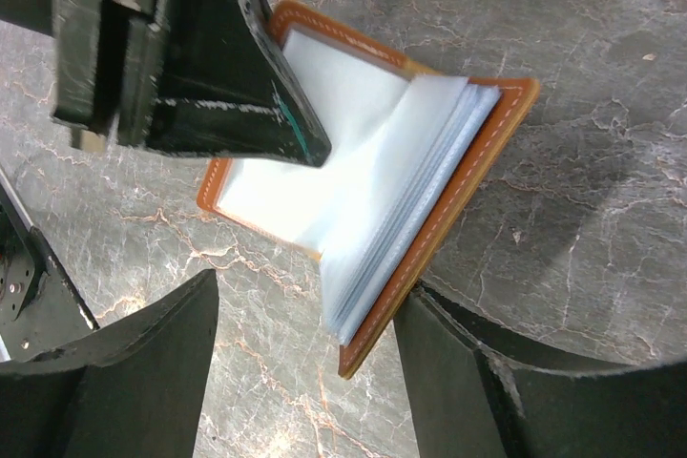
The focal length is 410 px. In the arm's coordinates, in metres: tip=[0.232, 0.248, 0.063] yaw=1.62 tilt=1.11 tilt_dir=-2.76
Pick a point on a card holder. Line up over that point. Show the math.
Card holder: at (345, 38)
Going straight down, the gripper lands at: (370, 277)
Gap right in the picture ≈ 0.015 m (measured in the arm's xy plane; from this camera angle, the point appears left of the landing spot)
Gap up in the picture ≈ 0.090 m
Picture right, in the arm's axes = (cos(yaw), sin(yaw)) = (cos(1.62), sin(1.62)) = (-0.049, 0.999)
Picture up, in the arm's axes = (-sin(yaw), cos(yaw)) = (-0.999, -0.049)
Move = gap right · picture right + gap up · picture up = 0.015 · (-0.049, 0.999) + 0.090 · (-0.999, -0.049) = (-0.091, 0.011) m
New position = tip + move = (0.232, 0.248) + (-0.091, 0.011) = (0.141, 0.259) m
Distance to move = √((-0.091)² + 0.011²) = 0.092 m
Lined up before the move (within 0.02 m)? 0.092 ≥ 0.02, so no
